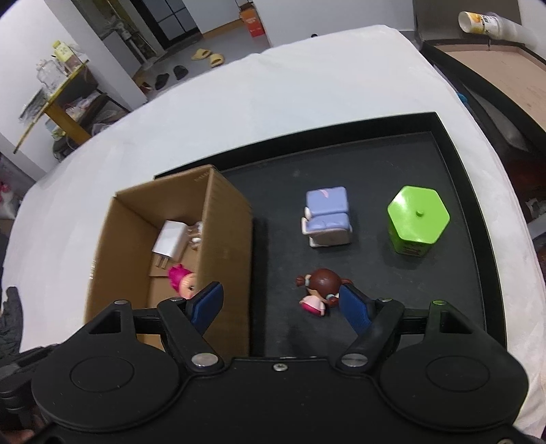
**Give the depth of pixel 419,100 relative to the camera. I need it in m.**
The depth is 0.304 m.

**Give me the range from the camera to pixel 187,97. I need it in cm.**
Approximately 52.7 cm.

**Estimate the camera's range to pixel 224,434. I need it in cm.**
Its depth is about 3.4 cm.

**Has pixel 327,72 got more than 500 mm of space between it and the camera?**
Nope

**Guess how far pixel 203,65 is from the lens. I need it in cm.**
165.2 cm.

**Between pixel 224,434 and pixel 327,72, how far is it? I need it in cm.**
They're about 49.1 cm apart.

